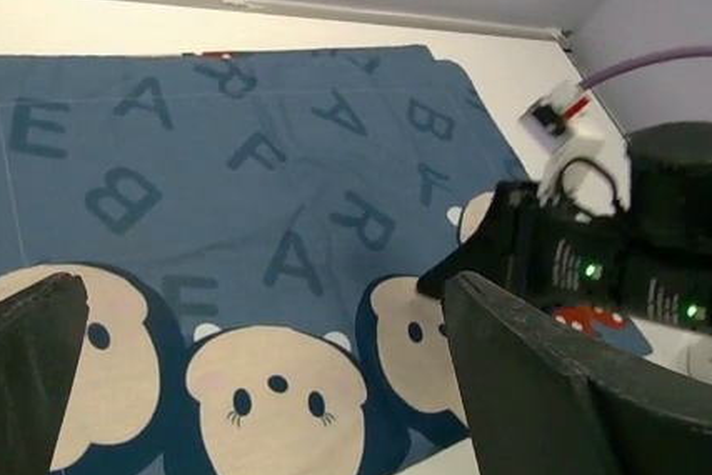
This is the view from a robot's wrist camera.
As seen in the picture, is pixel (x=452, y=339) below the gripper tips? Yes.
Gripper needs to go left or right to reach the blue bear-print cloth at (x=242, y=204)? Left.
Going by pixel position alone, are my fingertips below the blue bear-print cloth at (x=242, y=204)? Yes.
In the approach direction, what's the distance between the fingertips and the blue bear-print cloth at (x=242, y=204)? 26.5 cm.
